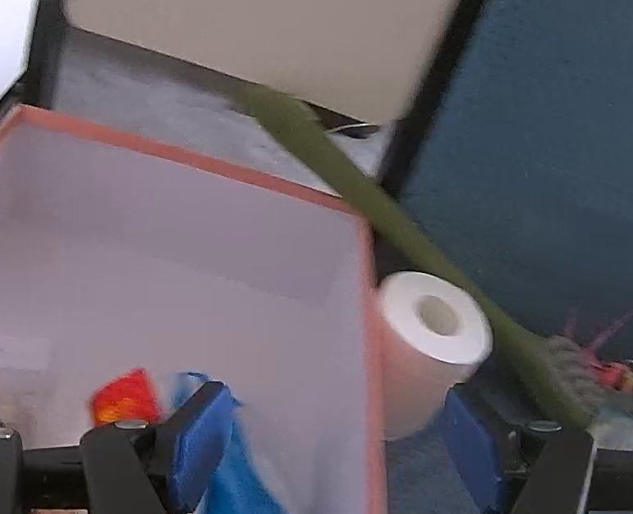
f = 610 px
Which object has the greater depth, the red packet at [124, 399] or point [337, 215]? point [337, 215]
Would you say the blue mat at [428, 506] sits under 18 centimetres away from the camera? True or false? false
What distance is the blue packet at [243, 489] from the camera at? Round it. around 35 centimetres
